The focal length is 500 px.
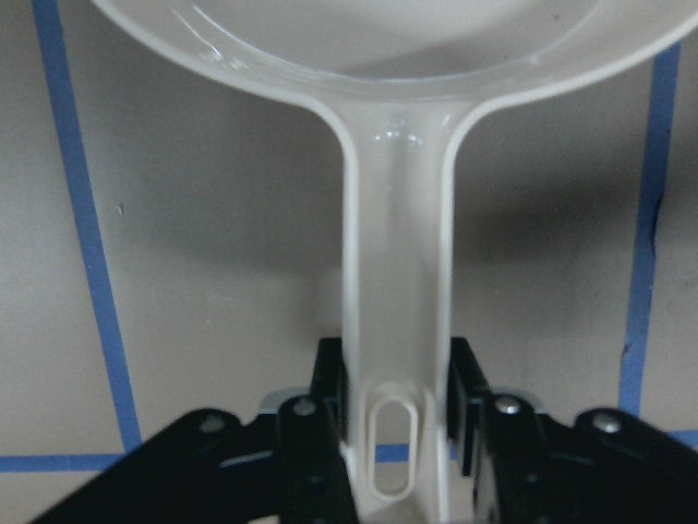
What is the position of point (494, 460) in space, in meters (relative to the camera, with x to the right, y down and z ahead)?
(0.026, 0.036, 0.092)

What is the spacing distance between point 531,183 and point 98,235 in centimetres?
18.8

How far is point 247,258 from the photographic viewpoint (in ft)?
0.72

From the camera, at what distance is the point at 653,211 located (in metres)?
0.22

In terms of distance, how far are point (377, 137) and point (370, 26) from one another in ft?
0.18

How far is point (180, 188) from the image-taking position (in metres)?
0.22

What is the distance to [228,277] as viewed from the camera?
0.729 feet

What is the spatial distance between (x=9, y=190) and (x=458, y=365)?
0.20 m

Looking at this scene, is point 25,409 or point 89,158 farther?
point 25,409

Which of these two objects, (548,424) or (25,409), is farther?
(25,409)

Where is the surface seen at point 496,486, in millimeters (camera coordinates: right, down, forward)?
(24, 38, 86)

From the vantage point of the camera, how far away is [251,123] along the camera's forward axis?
211 millimetres

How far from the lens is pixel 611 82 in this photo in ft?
0.68

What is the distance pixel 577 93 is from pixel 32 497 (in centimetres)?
31.4

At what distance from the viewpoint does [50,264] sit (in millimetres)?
222

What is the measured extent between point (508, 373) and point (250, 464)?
159 mm

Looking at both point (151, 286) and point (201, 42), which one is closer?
point (201, 42)

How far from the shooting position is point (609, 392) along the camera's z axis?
23.1cm

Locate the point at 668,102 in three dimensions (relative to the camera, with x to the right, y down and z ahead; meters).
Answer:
(0.130, -0.066, 0.207)

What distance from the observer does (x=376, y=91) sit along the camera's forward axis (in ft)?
0.55

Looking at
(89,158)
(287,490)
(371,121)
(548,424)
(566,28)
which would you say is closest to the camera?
(287,490)

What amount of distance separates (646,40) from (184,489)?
17.8 centimetres

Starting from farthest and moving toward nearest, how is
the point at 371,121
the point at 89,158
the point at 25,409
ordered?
the point at 25,409
the point at 89,158
the point at 371,121
